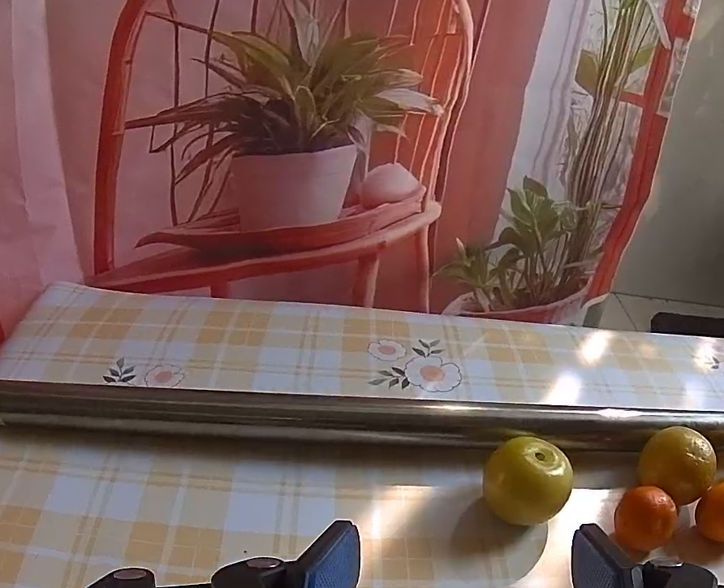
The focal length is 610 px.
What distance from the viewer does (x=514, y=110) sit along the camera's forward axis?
74.7cm

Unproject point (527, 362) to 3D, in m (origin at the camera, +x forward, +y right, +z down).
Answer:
(0.427, 0.120, 0.049)

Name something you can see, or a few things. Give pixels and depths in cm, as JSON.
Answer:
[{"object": "green-yellow fruit", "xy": [527, 481], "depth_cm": 27.6}]

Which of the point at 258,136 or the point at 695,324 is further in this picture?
the point at 695,324

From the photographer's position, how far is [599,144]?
869 mm

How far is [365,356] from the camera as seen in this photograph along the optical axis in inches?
16.46

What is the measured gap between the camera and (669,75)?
0.885m

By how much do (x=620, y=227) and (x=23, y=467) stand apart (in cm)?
99.5

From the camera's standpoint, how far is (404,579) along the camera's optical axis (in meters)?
0.263

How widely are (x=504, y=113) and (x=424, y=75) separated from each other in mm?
151

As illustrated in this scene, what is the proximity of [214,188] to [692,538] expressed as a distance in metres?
0.495

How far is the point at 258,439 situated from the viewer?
337 mm

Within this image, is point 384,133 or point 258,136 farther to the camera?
point 384,133

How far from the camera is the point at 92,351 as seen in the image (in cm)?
40.4

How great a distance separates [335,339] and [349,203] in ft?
0.854

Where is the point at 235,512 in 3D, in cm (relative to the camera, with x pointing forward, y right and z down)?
(29.3, -6.7, 10.8)

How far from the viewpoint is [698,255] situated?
1.441 m
